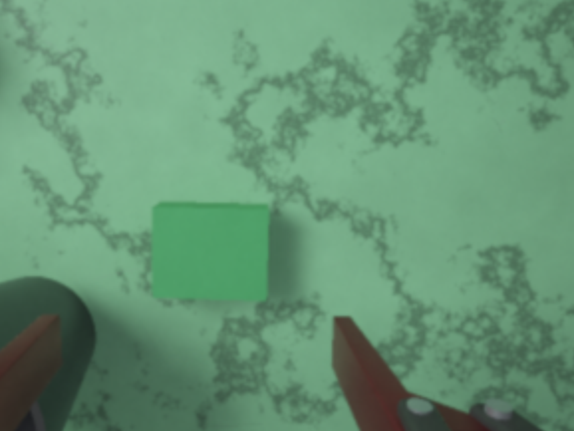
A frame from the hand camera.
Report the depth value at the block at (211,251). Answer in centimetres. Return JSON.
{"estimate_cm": 21.2}

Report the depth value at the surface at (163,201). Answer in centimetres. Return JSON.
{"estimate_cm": 22.8}

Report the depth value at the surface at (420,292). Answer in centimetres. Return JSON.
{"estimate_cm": 24.5}

